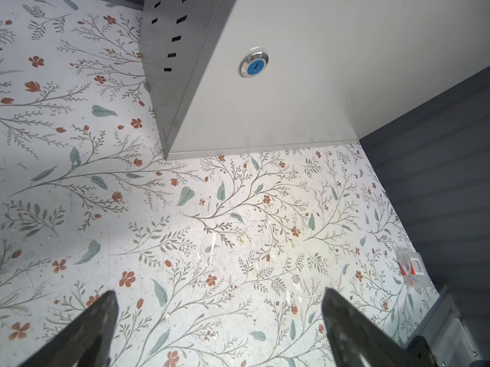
[request] In order to align with the round lock at (254, 65), should the arm translate left or right? Format: JSON
[reply] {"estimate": "right"}
